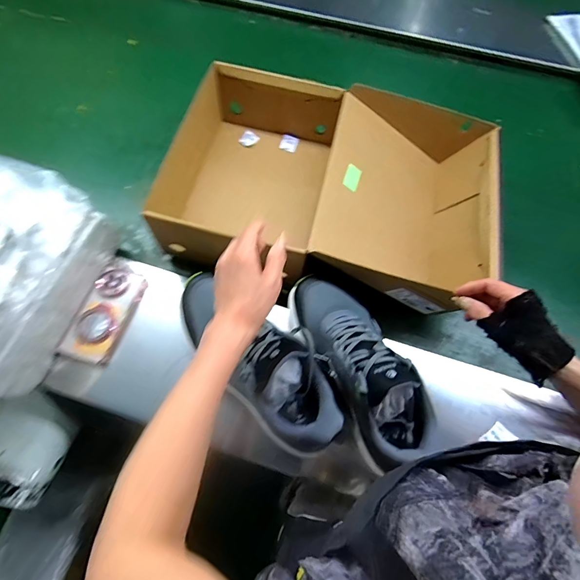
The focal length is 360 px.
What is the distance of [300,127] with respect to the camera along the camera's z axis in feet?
2.593

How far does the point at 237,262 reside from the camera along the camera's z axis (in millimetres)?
361

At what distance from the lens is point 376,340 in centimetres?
48.4

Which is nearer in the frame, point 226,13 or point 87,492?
point 87,492

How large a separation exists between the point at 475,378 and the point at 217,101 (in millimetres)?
713

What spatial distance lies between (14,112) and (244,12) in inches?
26.17

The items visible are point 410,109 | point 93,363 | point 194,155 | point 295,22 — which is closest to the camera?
point 93,363

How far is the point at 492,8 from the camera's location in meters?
0.988

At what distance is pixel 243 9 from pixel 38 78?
1.889ft

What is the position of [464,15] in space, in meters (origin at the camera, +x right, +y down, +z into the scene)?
(0.510, -0.801, 1.053)

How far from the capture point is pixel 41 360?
0.552 metres

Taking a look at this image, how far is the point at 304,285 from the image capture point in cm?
56.6

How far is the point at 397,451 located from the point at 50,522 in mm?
829

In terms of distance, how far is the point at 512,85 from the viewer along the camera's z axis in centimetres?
96.3

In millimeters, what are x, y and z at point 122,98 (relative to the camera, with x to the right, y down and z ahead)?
(-406, -464, 872)

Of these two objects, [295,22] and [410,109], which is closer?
[410,109]

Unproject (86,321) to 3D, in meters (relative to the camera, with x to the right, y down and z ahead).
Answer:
(-0.325, 0.050, 0.574)

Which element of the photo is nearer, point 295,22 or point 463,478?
point 463,478

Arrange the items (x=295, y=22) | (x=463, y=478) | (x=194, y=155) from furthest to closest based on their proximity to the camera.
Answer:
(x=295, y=22), (x=194, y=155), (x=463, y=478)

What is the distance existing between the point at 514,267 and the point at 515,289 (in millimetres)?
384

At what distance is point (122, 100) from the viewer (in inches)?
34.28

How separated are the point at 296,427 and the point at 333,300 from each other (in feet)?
0.632

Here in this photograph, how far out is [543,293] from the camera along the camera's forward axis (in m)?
0.684
